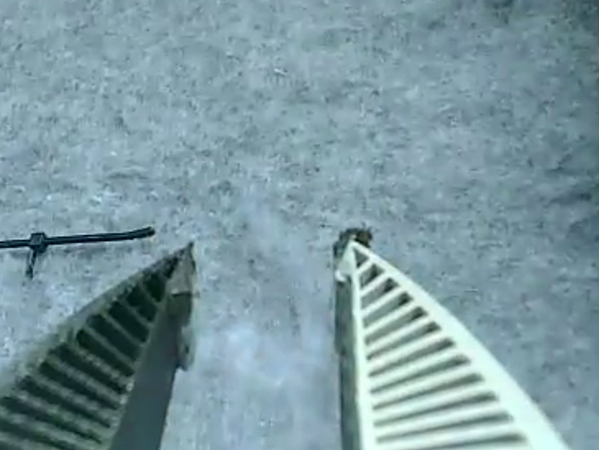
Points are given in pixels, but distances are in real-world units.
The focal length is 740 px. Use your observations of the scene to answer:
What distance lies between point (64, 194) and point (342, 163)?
0.271 ft

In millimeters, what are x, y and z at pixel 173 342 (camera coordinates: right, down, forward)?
(-21, 20, 124)

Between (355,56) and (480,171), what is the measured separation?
0.165 feet

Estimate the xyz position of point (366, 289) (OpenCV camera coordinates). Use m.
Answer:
(0.010, 0.010, 0.119)

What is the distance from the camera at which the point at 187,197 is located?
0.699 ft

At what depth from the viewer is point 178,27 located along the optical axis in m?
0.232

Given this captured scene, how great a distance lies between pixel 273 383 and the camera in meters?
0.196

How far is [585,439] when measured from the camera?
0.189 meters

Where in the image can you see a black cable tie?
[36,243]

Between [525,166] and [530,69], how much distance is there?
3.1 centimetres

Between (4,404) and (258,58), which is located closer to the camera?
(4,404)

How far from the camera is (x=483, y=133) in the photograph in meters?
0.215

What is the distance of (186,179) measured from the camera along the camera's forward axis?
215 mm

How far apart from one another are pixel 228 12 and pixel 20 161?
0.266 feet

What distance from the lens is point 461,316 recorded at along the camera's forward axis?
0.199 meters

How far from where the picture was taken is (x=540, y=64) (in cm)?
22.1

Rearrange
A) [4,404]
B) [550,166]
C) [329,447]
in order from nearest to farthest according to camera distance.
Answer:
1. [4,404]
2. [329,447]
3. [550,166]
